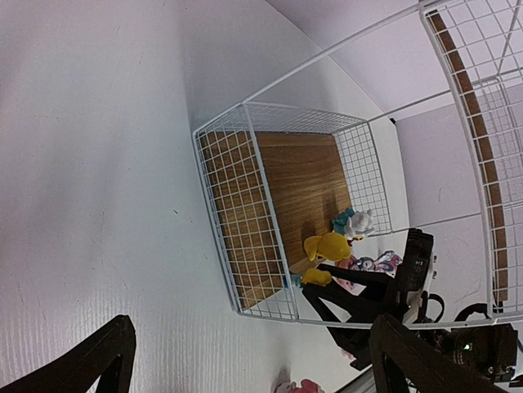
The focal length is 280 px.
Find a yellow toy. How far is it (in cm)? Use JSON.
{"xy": [331, 246], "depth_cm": 33.5}
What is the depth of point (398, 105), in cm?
82.2
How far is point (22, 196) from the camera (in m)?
0.16
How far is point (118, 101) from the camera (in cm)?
23.2
